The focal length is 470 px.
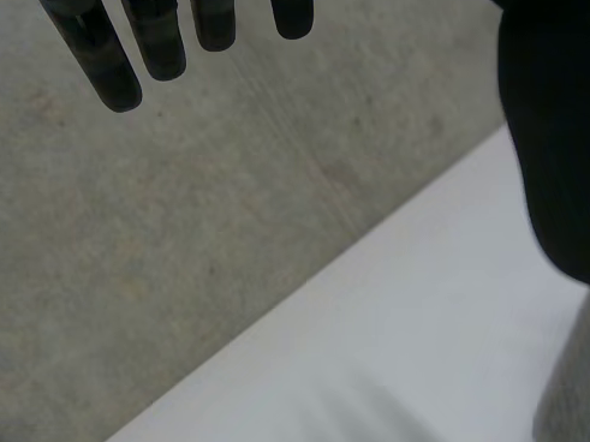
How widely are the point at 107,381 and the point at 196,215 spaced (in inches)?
10.15

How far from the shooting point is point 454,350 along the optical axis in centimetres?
36.3

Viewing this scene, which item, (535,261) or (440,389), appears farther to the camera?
(535,261)

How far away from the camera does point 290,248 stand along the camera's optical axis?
708mm

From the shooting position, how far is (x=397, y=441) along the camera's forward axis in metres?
0.318

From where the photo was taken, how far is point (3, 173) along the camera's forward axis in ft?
1.971

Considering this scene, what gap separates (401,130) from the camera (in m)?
0.741

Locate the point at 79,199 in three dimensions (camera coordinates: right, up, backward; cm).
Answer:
(-28.3, 2.8, -62.7)

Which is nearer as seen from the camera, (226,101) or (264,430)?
(264,430)

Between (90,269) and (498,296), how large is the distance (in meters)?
0.508

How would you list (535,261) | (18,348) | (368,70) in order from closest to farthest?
(535,261)
(18,348)
(368,70)

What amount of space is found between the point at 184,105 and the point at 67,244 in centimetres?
24.2

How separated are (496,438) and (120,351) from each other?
0.525 meters

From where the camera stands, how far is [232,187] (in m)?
0.679

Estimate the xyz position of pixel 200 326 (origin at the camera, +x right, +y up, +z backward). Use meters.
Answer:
(-0.136, -0.151, -0.681)

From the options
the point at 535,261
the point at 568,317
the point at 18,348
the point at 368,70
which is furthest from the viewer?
the point at 368,70

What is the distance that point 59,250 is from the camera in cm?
62.5

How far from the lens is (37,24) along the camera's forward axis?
59.8cm

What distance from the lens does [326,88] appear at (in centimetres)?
70.4

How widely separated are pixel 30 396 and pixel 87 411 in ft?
0.242

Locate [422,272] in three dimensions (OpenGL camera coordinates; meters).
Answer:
(0.138, -0.055, -0.507)

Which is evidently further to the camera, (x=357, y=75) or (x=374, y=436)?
(x=357, y=75)

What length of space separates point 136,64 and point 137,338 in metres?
0.374
